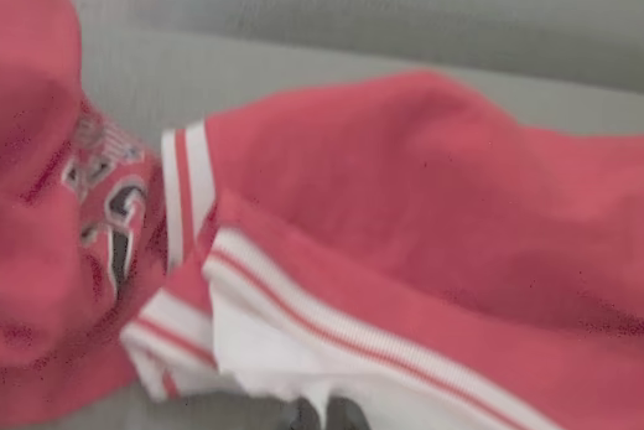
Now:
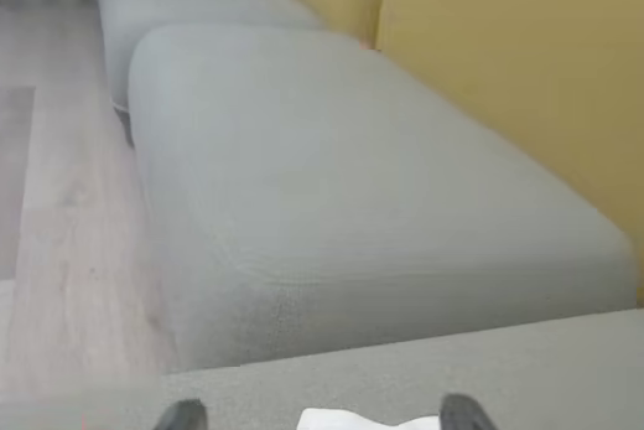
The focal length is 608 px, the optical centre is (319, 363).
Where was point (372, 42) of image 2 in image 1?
out of view
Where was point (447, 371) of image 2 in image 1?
[482, 83]
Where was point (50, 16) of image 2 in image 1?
out of view
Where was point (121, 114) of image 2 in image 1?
out of view
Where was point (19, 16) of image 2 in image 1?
out of view
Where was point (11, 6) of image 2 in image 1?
out of view
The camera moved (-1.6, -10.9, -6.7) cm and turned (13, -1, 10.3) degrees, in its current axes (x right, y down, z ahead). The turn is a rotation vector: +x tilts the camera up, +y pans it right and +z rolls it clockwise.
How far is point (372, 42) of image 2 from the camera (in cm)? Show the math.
Same point in image 1: out of view, so can't triangulate
Depth ≈ 156.6 cm
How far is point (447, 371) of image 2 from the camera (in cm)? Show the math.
Same point in image 1: (482, 83)
Lens distortion: small
With the camera's turn undone = (482, 83) rotated by (-13, 1, -10.3) degrees = (443, 212)
Disparity in y = 212 - 371 = -159 px
Pixels from centre = 212 - 363 = -151 px
Depth = (focal length * move down - pixels from centre * move ahead) / disparity = (608 * (-10.9) - (-151) * (-6.7)) / (-159) = (-6627.2 - 1011.7) / (-159) = -7638.9 / (-159) = 48.0 cm
